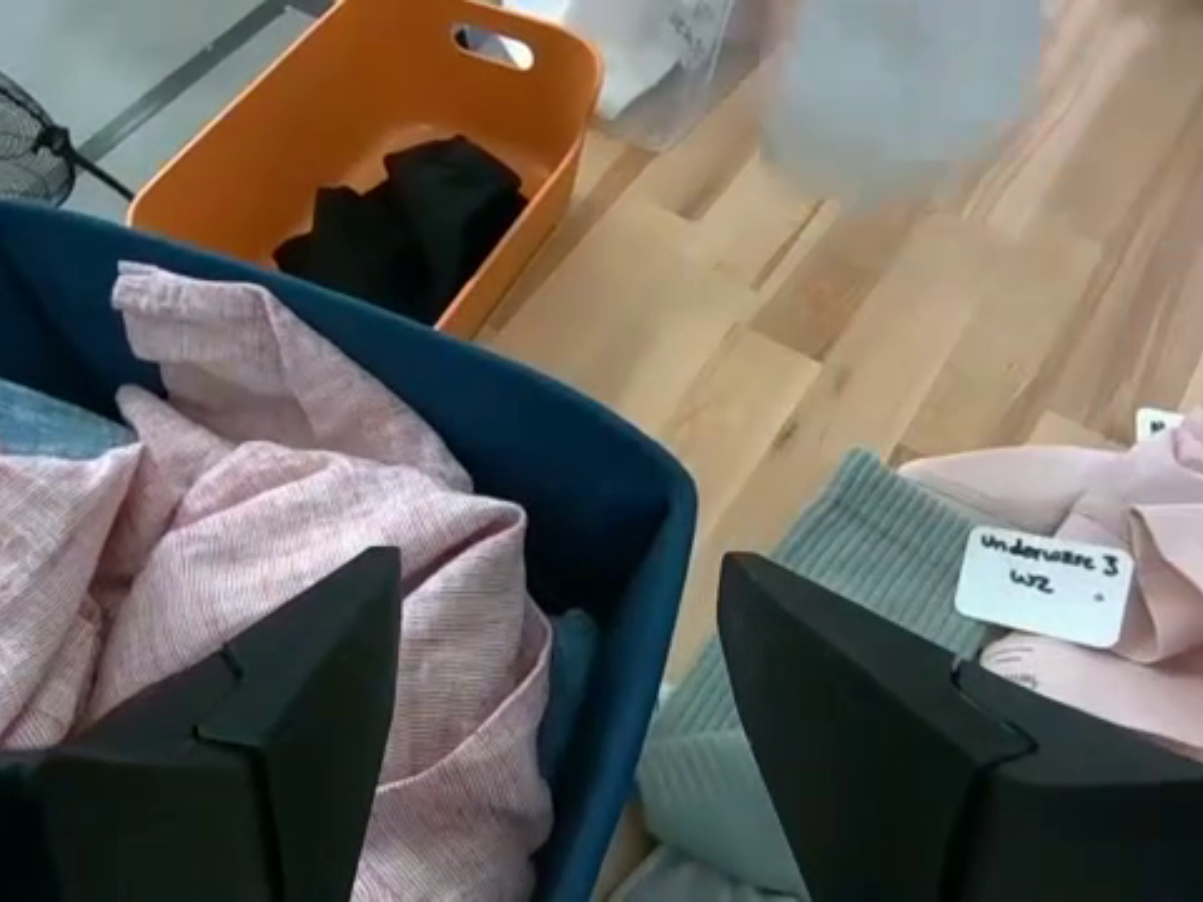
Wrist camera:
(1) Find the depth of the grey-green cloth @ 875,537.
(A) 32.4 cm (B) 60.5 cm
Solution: (A)
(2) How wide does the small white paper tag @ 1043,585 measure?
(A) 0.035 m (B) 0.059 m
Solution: (A)
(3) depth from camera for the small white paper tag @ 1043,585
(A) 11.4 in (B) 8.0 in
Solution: (A)
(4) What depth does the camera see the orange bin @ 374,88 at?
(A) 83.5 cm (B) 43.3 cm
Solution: (B)
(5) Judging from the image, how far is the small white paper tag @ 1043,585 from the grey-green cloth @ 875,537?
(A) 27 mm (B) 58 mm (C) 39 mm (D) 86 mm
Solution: (B)
